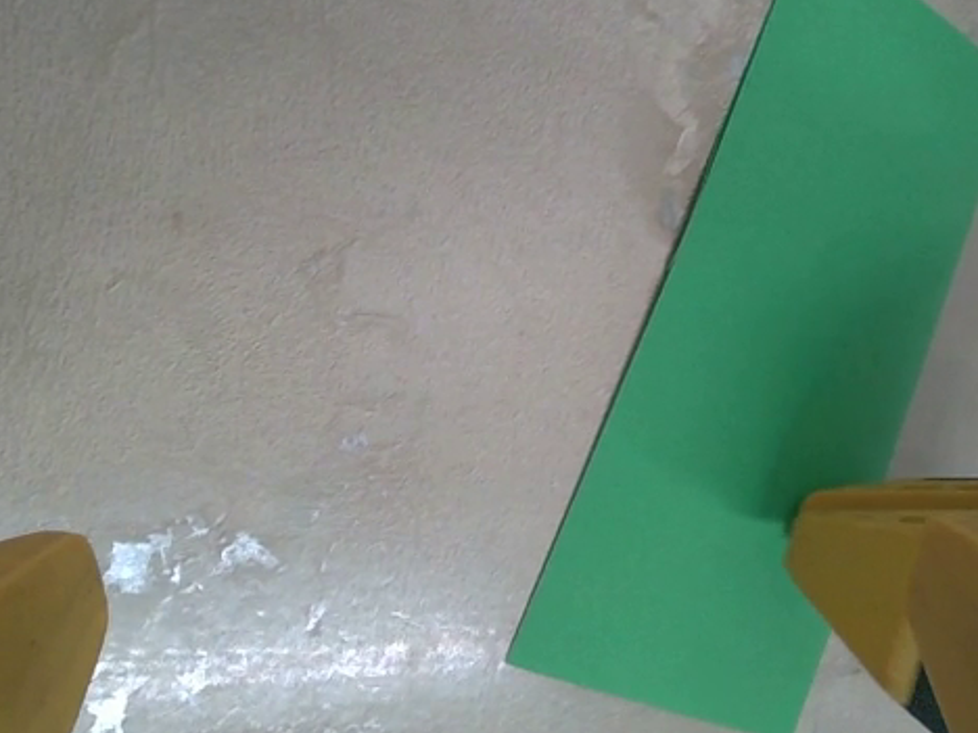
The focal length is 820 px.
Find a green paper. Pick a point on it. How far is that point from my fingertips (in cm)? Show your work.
Where the fingertips would meet: pixel (495, 559), depth ≈ 9.4 cm
Green paper: pixel (778, 360), depth ≈ 21.5 cm
Forward = object depth - fingertip depth = 21.5 - 9.4 = 12.1 cm
Right of the fingertips ≈ 7.6 cm
Down from the fingertips ≈ -0.8 cm
Straight-line distance = sqrt(forward^2 + right^2 + down^2) = sqrt(12.1^2 + 7.6^2 + (-0.8)^2) = 14.3 cm
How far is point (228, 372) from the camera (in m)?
0.147
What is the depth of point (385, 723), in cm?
17.0
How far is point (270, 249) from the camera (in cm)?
14.9
